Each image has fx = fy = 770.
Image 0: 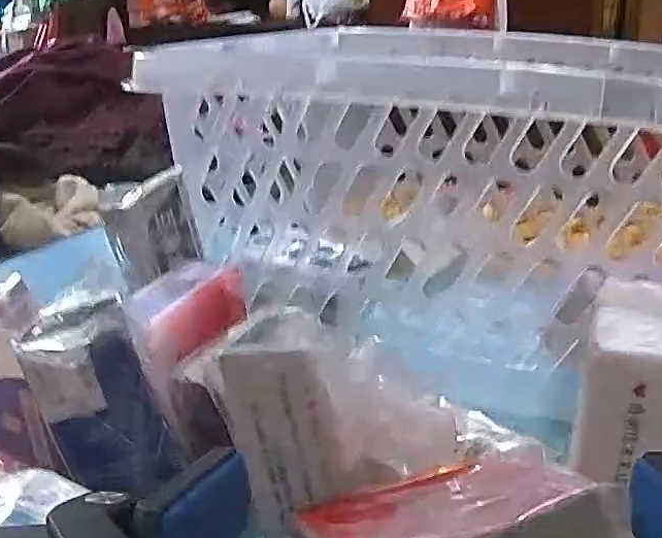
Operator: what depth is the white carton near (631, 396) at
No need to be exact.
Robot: 174 millimeters
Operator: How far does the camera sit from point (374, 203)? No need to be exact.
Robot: 276 millimeters
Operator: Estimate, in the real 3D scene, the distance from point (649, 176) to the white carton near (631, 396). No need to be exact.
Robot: 78 millimeters
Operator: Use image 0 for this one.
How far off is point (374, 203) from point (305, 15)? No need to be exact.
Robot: 2599 millimeters
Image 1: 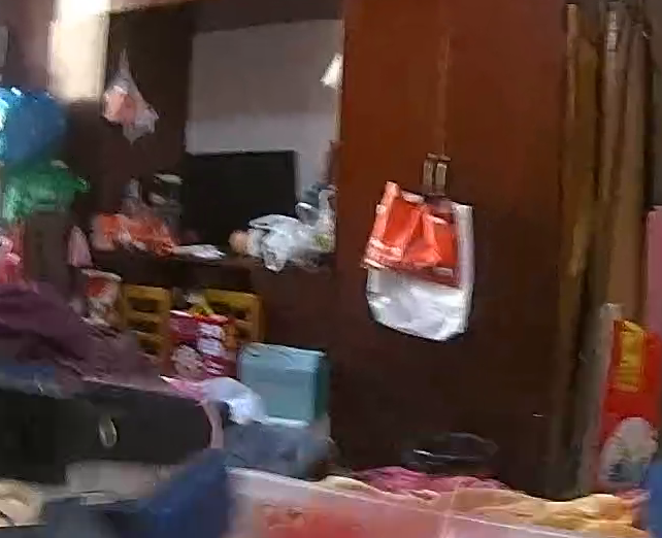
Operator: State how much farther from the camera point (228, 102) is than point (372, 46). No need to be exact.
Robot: 893 millimeters
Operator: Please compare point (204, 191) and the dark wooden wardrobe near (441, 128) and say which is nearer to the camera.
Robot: the dark wooden wardrobe near (441, 128)
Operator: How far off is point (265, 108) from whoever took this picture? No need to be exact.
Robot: 3297 millimeters
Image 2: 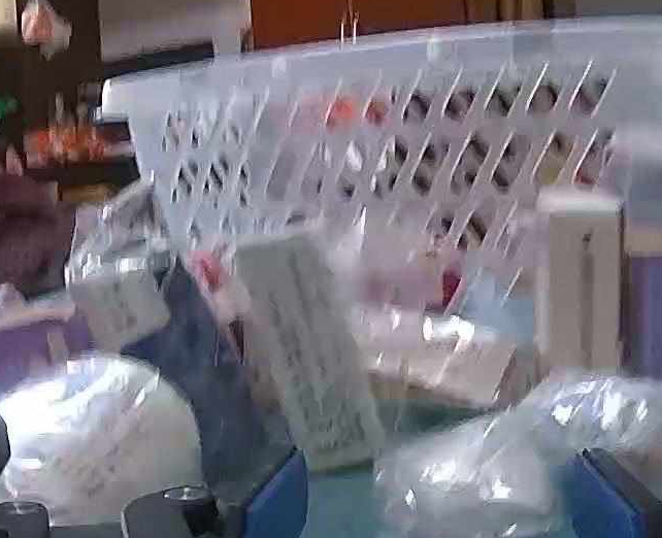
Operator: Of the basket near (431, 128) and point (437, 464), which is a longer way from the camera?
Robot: the basket near (431, 128)
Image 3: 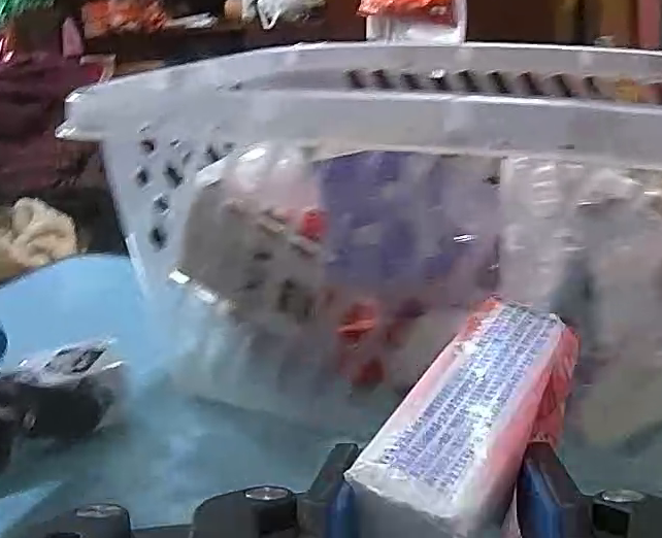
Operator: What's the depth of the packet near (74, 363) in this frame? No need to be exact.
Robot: 281 millimeters
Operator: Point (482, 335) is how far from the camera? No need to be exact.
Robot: 150 millimeters
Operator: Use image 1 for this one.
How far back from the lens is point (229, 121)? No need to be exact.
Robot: 3404 millimeters
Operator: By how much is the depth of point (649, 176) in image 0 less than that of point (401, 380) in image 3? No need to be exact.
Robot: 44 millimeters
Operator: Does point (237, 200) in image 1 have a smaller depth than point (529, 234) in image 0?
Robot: nope
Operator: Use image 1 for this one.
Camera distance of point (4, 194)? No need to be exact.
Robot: 2980 millimeters
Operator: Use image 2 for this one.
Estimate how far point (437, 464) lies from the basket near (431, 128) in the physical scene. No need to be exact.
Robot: 166 millimeters
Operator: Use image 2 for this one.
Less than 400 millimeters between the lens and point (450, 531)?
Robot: yep
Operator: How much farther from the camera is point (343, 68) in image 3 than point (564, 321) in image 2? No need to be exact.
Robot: 188 millimeters
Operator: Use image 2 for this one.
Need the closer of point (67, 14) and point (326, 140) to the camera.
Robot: point (326, 140)
